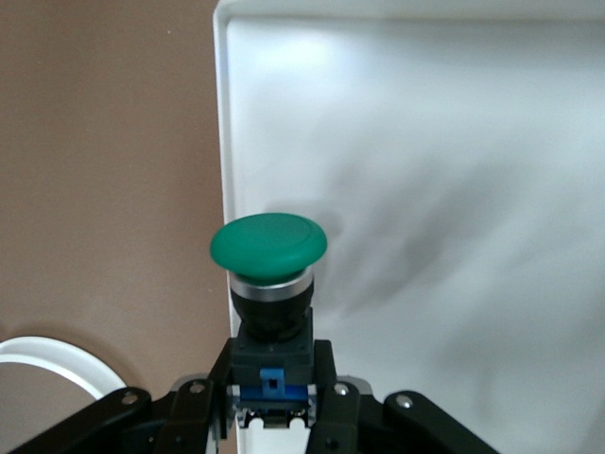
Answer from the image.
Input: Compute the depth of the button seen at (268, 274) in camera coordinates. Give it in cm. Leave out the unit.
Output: 11.0
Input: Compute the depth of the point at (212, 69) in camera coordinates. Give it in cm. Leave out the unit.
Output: 22.0
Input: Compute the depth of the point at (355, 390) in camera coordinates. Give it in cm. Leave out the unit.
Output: 11.7
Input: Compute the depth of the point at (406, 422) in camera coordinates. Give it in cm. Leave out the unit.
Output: 10.0
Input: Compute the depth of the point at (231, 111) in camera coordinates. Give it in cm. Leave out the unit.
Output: 21.3
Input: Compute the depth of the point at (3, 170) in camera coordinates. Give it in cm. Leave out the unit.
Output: 26.5
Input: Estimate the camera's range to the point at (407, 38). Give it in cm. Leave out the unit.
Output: 18.9
